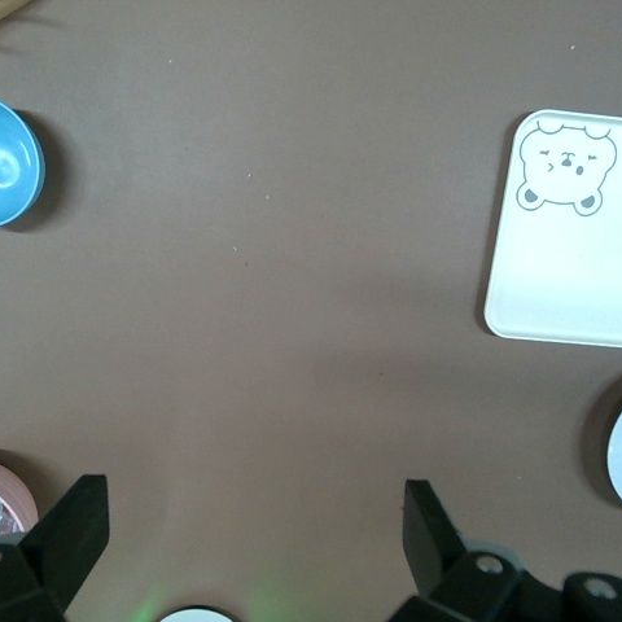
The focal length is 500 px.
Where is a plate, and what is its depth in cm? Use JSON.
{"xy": [594, 268], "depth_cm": 60.9}
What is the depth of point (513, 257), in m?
0.60
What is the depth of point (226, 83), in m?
0.56
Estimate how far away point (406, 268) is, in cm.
60.5
